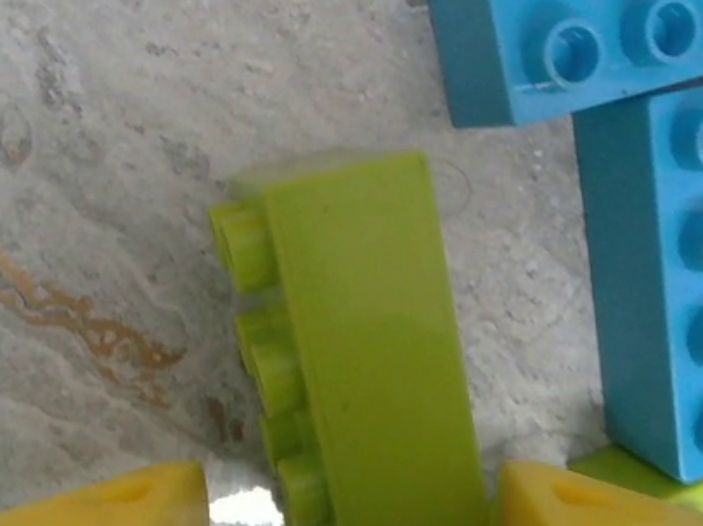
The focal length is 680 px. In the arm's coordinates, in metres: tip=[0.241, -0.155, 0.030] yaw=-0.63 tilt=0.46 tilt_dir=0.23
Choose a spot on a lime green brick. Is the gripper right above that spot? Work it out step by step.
Lime green brick: at (357, 398)
Where the gripper would land: (350, 500)
Error right in the picture ≈ -0.003 m
Error up in the picture ≈ 0.019 m
Picture right, in the arm's axes = (cos(yaw), sin(yaw)) = (cos(-0.63), sin(-0.63)) = (0.808, -0.589)
Picture up, in the arm's axes = (-sin(yaw), cos(yaw)) = (0.589, 0.808)
Move = error right × picture right + error up × picture up = -0.003 × (0.808, -0.589) + 0.019 × (0.589, 0.808) = (0.009, 0.017) m
New position = tip + move = (0.241, -0.155) + (0.009, 0.017) = (0.250, -0.138) m
Distance to move = √(0.009² + 0.017²) = 0.019 m
Lined up (within 0.02 m)? 0.019 < 0.02, so yes
